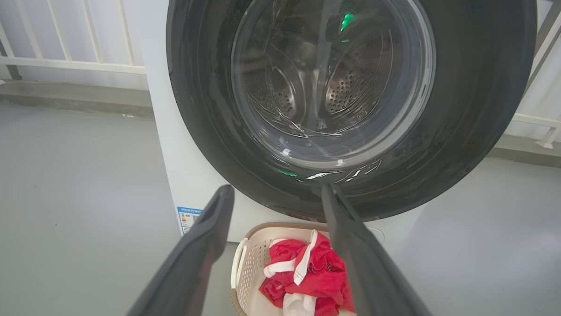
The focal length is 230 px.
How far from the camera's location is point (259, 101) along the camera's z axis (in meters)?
0.422

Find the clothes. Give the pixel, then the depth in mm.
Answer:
(320,280), 411 mm

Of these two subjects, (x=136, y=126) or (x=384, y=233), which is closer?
(x=384, y=233)

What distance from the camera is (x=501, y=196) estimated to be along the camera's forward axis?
90.6cm

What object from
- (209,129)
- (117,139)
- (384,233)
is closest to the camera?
(209,129)

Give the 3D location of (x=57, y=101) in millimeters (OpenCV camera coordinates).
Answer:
(-1157, -290, 1109)

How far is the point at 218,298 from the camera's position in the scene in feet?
1.633

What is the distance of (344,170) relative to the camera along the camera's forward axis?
0.429 meters

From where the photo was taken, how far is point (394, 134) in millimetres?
399

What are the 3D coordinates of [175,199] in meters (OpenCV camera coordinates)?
(-0.242, 0.095, 0.522)

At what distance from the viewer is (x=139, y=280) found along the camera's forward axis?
51.2cm

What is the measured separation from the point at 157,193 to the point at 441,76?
0.797m

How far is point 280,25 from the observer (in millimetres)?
360

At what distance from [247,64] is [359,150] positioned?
0.848ft

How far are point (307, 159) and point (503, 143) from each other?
141.0 cm

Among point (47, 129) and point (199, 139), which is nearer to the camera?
point (199, 139)

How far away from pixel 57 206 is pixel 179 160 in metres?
0.532

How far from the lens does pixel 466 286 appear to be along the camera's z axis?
572 millimetres
